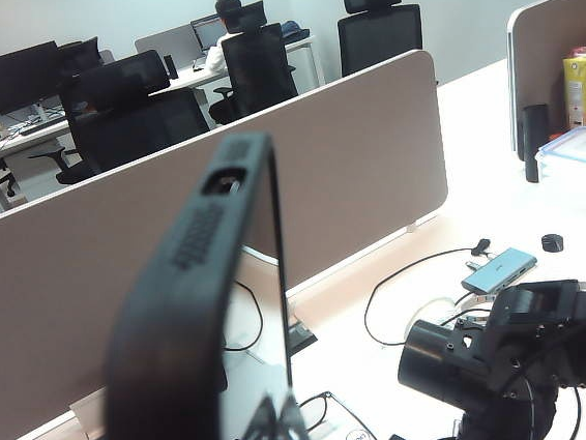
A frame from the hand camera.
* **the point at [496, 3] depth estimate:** 275cm
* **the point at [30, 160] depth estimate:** 352cm
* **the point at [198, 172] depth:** 73cm
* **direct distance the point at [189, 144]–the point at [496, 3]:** 271cm
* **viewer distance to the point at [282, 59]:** 352cm
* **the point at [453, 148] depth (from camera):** 129cm
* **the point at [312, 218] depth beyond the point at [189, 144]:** 14cm
